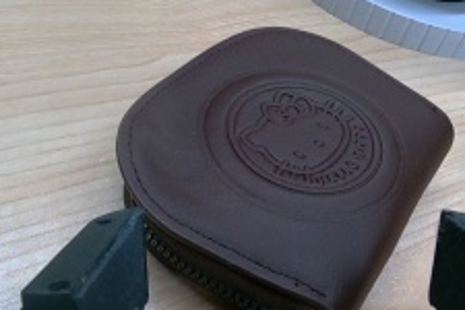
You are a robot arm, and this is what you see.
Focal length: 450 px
> Would you say the brown leather coin pouch seen at [284, 147] is wider than 2 inches?
Yes.
> Need depth of the brown leather coin pouch seen at [284, 147] from the camera. (in inches)
About 5.3 inches.
